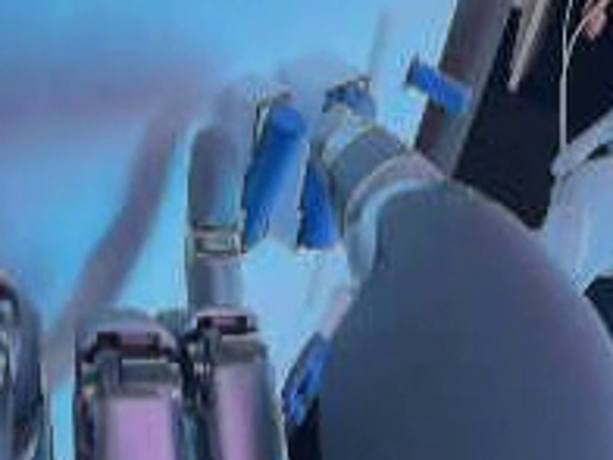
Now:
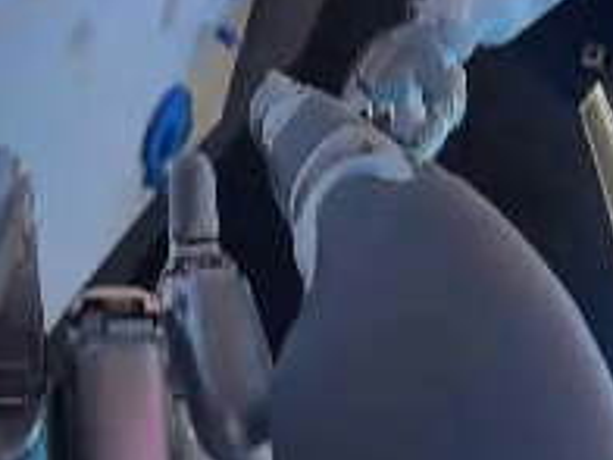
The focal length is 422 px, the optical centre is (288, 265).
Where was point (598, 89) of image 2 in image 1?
out of view
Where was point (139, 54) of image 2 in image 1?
[285, 337]
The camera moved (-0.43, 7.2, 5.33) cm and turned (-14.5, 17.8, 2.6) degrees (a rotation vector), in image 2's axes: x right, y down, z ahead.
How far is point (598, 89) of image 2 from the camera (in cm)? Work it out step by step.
In image 1: out of view, so can't triangulate
Estimated depth ≈ 267.0 cm
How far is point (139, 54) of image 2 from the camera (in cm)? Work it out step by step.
In image 1: (285, 337)
Lens distortion: too large to triangulate
Estimated depth ≈ 23.9 cm
